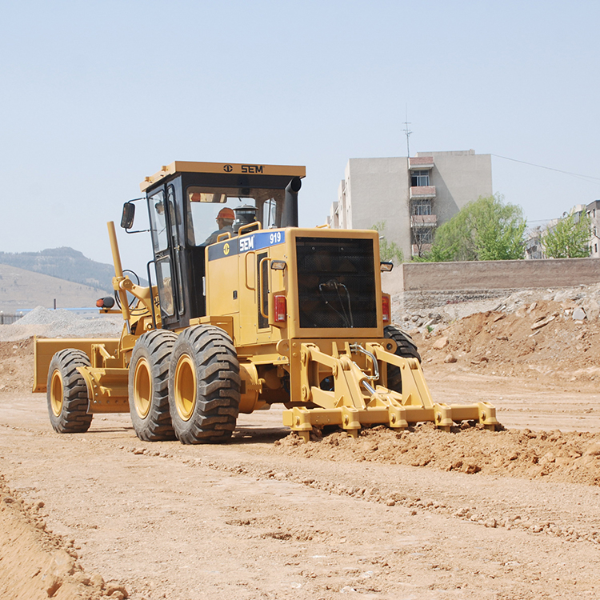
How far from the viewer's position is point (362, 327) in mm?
10023

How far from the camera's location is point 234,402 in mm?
9469

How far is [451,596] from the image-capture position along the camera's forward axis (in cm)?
367

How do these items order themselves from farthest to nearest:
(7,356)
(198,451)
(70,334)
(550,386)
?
1. (70,334)
2. (7,356)
3. (550,386)
4. (198,451)

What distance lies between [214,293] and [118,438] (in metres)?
2.70

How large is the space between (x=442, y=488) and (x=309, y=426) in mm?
2512

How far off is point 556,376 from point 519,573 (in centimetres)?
2015

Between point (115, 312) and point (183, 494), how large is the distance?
28.0 feet

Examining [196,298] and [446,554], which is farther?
[196,298]

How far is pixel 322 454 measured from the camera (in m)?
8.15

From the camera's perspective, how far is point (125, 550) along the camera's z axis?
457cm

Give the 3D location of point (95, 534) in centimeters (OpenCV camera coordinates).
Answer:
(-127, 145, 499)

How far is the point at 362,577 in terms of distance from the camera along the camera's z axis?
397cm

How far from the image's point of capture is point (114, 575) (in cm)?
407

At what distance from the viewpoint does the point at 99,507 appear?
582 cm

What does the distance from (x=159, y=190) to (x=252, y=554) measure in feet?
27.3

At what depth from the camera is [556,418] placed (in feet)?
45.0

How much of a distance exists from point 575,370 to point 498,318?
5.22m

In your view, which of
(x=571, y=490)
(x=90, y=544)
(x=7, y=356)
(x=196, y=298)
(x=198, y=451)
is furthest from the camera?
(x=7, y=356)

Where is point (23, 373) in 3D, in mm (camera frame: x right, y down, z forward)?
(-10880, 2881, 31750)

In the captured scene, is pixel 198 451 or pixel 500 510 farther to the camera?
pixel 198 451

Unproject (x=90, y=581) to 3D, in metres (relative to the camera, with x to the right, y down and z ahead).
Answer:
(-1.00, 1.35, 3.87)

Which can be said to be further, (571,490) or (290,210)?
(290,210)
